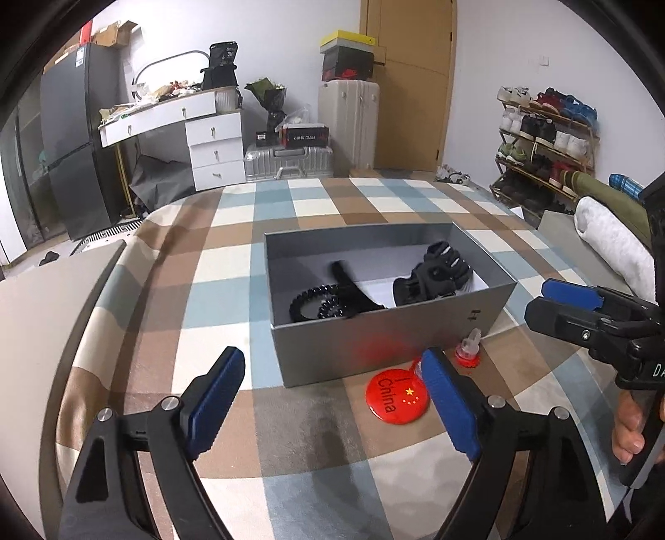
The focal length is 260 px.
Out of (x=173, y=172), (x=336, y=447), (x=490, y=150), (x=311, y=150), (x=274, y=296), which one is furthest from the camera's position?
(x=490, y=150)

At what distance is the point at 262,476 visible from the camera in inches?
4.50

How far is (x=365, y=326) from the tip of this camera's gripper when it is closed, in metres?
0.02

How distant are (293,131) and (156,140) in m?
1.21

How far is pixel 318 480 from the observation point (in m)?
0.12

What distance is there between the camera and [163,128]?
1.34m

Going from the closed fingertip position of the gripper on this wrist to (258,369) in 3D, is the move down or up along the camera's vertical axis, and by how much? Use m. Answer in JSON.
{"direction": "down", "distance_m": 0.027}

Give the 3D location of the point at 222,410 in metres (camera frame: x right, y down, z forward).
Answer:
(-0.041, 0.047, 0.080)

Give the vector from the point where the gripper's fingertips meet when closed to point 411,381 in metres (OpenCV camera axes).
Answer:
(0.055, 0.033, 0.033)

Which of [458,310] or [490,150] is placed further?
[490,150]

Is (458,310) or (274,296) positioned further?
(274,296)

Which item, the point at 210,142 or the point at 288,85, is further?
the point at 288,85

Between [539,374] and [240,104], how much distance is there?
181.5 centimetres

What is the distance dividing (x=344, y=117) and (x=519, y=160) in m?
1.10

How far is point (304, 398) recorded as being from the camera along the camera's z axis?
15.9 cm

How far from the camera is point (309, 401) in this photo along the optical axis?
157 millimetres

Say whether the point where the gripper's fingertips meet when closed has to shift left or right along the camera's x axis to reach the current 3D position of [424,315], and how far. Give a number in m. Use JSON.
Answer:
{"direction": "right", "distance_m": 0.056}

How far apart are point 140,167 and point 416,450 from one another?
204.3 cm

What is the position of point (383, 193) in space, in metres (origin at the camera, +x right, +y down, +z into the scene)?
(0.095, -0.168, 0.450)

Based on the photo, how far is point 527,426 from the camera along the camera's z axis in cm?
5.4

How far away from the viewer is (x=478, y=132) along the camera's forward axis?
5.124 feet

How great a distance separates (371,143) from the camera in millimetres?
1430

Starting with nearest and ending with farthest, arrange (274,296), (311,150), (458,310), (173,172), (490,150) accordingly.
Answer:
(458,310) < (274,296) < (311,150) < (173,172) < (490,150)

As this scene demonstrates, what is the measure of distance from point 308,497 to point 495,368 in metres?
0.17

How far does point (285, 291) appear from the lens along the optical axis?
0.23m

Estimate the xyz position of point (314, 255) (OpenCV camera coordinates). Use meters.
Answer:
(-0.016, -0.024, 0.218)

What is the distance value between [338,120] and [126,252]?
144.0 cm
